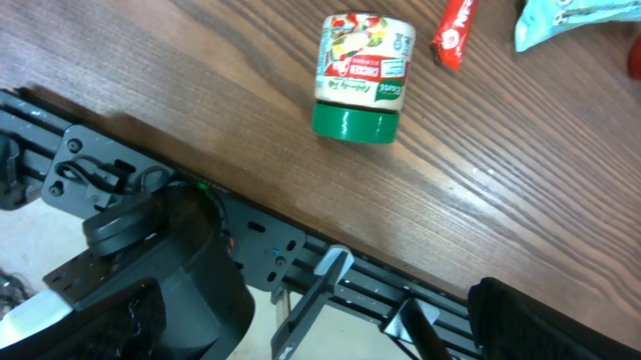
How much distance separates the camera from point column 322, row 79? 23.2cm
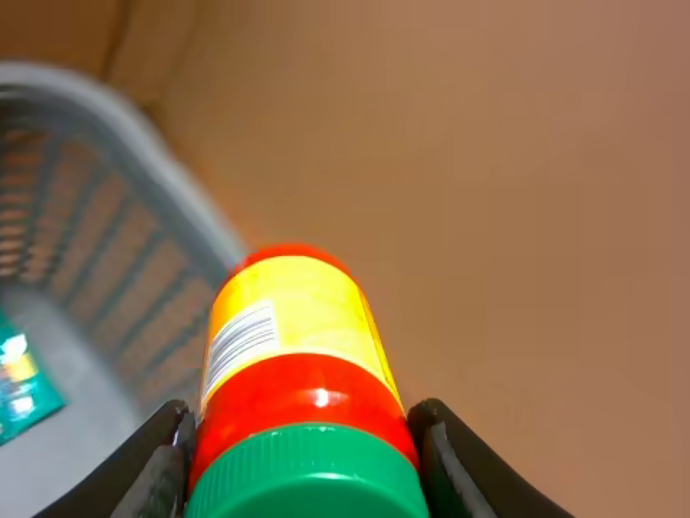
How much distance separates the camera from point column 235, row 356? 9.3cm
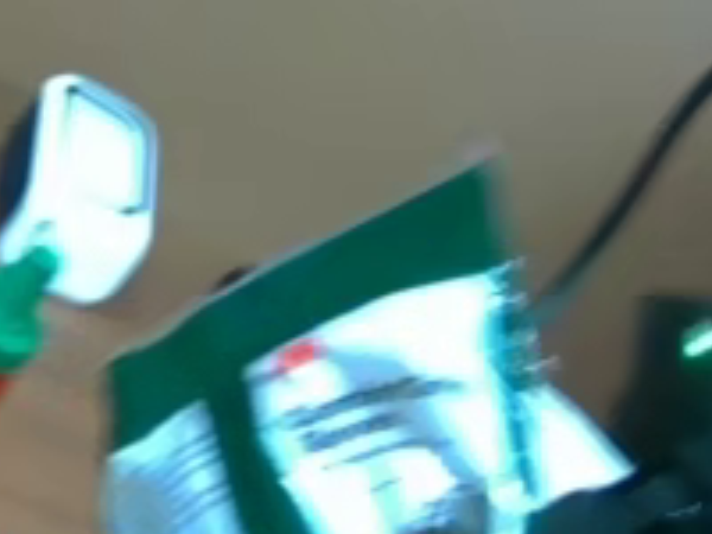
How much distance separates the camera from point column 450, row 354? 28.3cm
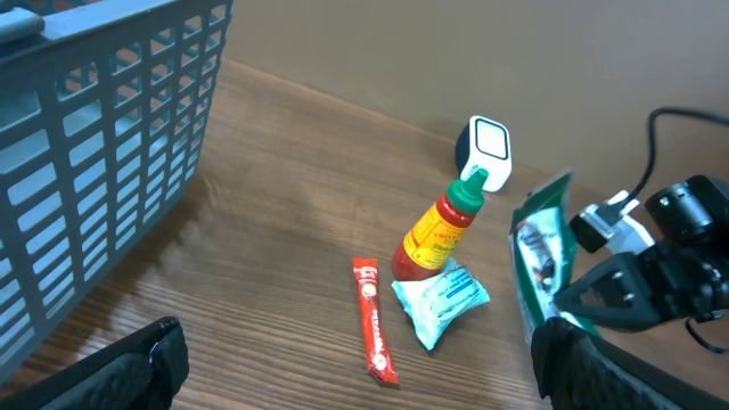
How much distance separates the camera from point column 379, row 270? 48.4cm
